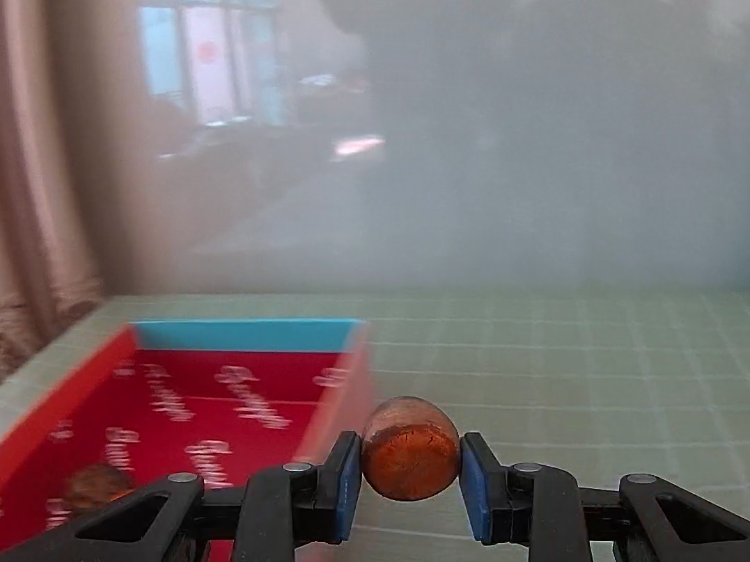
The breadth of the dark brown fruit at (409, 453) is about 24 millimetres.
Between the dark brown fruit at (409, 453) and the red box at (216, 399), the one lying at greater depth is the red box.
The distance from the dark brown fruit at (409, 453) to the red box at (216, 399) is 245 millimetres.
